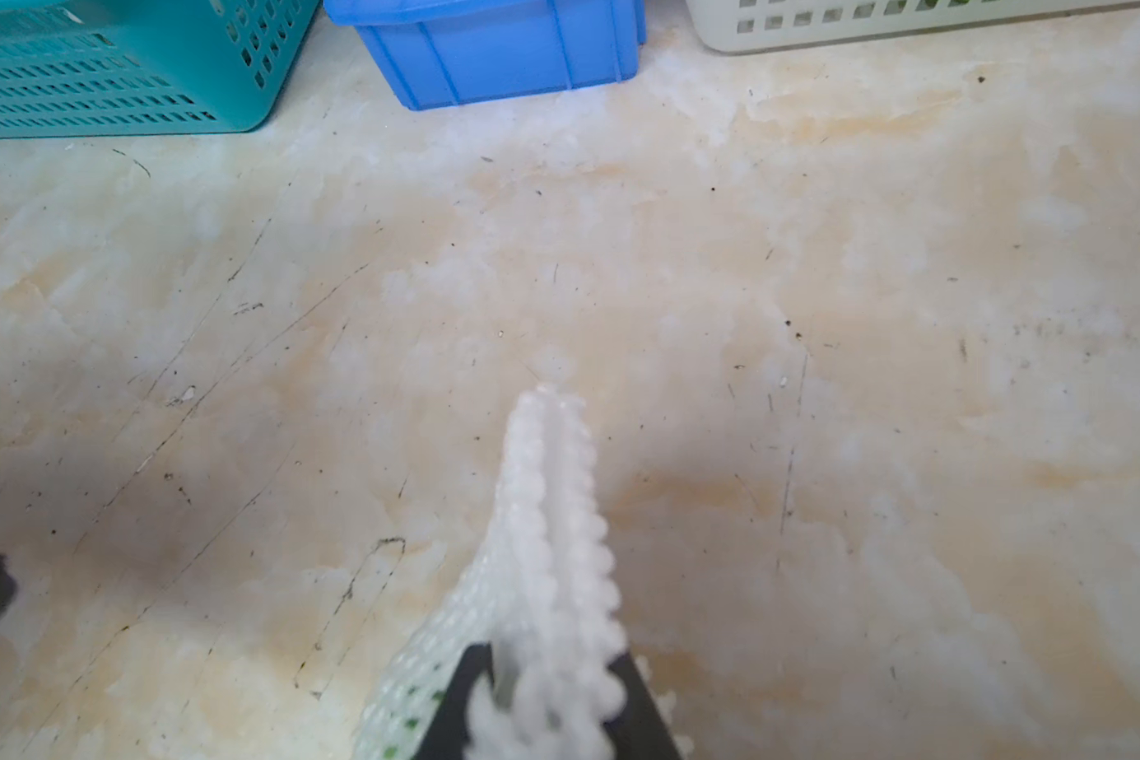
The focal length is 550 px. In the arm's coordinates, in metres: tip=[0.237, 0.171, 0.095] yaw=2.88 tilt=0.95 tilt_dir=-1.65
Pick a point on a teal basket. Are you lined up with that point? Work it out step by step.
Teal basket: pixel (150, 39)
Where the gripper would land if lowered vertically: (605, 675)
Gap right in the image ~ -0.174 m
Gap up in the image ~ 0.229 m
Image right, in the arm's axes = (cos(yaw), sin(yaw)) = (cos(2.88), sin(2.88)) = (-0.966, 0.259)
Image up, in the arm's axes = (-sin(yaw), cos(yaw)) = (-0.259, -0.966)
Move = gap right * image right + gap up * image up = -0.174 * (-0.966, 0.259) + 0.229 * (-0.259, -0.966) = (0.109, -0.266) m
Goal = tip + move = (0.237, 0.171) + (0.109, -0.266) = (0.346, -0.095) m
Length of the move = sqrt(0.109**2 + (-0.266)**2) = 0.287 m
Lined up (within 0.02 m)? 0.287 >= 0.02, so no
